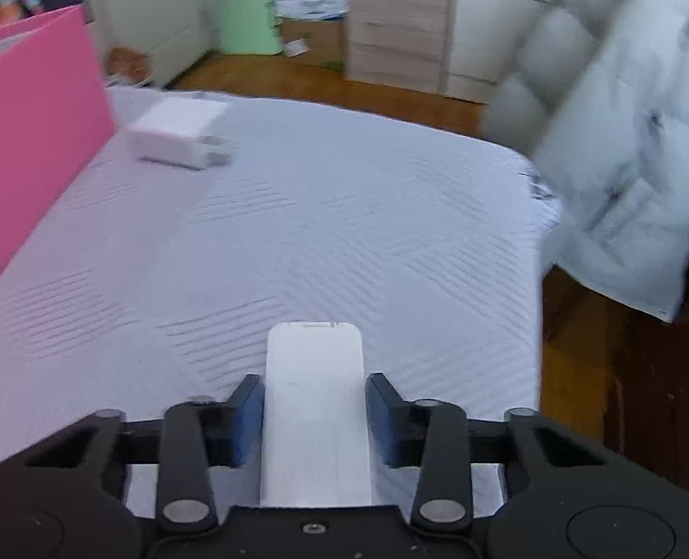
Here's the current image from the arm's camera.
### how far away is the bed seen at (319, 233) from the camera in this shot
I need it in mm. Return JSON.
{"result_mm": 221}

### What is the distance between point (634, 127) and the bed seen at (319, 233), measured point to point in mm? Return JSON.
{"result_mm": 523}

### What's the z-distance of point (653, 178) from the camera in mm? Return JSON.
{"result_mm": 523}

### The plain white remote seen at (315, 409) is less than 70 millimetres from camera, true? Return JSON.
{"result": false}

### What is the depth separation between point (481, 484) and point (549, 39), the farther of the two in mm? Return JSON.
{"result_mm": 520}

